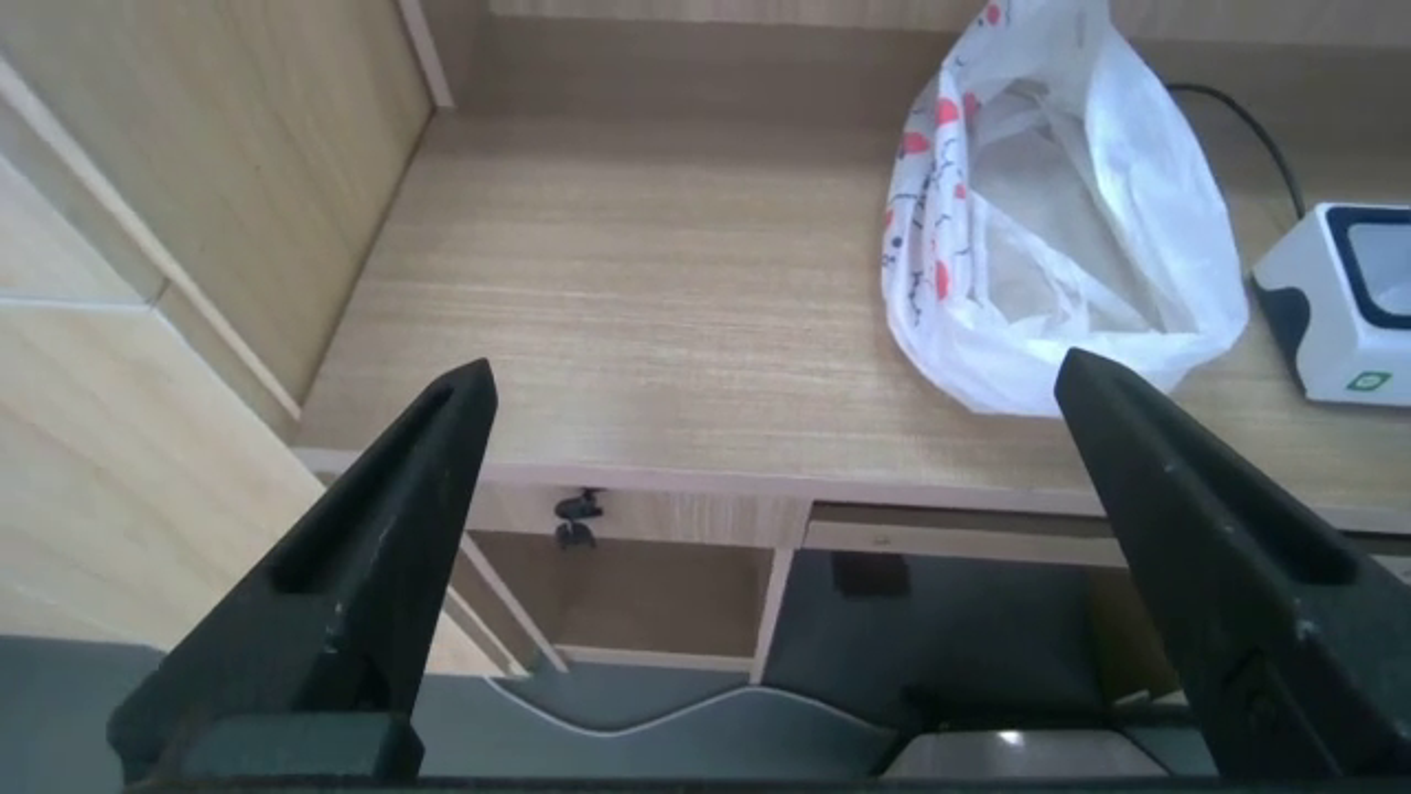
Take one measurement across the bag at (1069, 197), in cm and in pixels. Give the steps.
Actual size ≈ 21.3 cm
Edges: (883, 243), (1207, 164)
Size in the image = sqrt((1207 - 883)^2 + (243 - 164)^2) = 333 px
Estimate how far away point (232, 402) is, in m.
0.407
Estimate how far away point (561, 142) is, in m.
0.572
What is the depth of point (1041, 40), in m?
0.534
